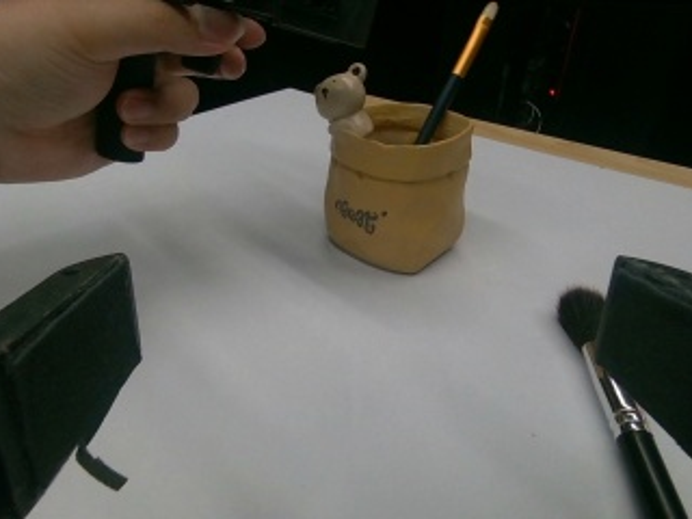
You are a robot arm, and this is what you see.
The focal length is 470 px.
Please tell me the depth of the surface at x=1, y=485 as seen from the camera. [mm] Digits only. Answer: 54
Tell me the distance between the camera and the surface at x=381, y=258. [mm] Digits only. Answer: 266
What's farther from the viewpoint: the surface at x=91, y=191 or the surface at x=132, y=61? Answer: surface at x=91, y=191
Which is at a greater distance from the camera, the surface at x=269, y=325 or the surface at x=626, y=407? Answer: surface at x=269, y=325
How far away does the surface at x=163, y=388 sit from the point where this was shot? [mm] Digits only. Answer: 204
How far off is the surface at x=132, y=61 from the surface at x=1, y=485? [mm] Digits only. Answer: 215
